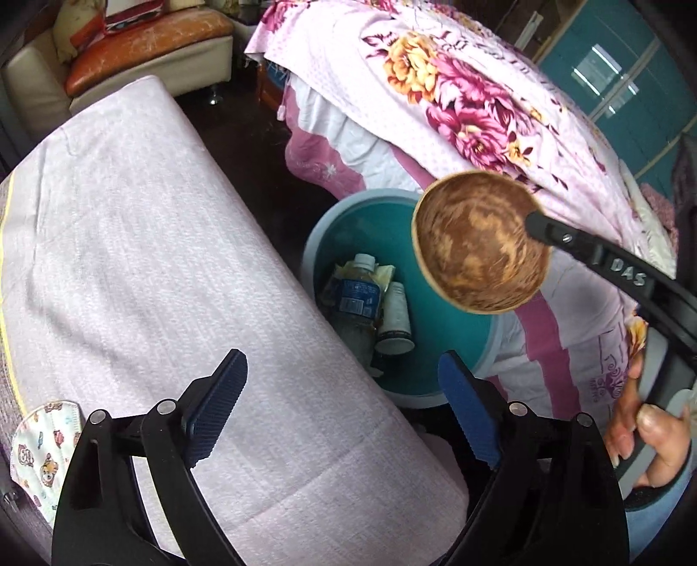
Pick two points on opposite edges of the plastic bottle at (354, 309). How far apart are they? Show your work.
Real size ≈ 5.6 cm
Edge pixels: (334, 307), (377, 313)
Size in pixels = sqrt((377 - 334)^2 + (313 - 307)^2) = 43 px
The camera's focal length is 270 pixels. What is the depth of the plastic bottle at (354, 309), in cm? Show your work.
Depth = focal length * real size / size in pixels = 270 * 5.6 / 43 = 35.2 cm
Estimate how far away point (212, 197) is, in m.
0.171
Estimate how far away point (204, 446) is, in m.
0.066
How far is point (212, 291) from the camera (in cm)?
15.0
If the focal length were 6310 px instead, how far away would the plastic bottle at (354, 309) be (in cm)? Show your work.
Depth = focal length * real size / size in pixels = 6310 * 5.6 / 43 = 821.8 cm
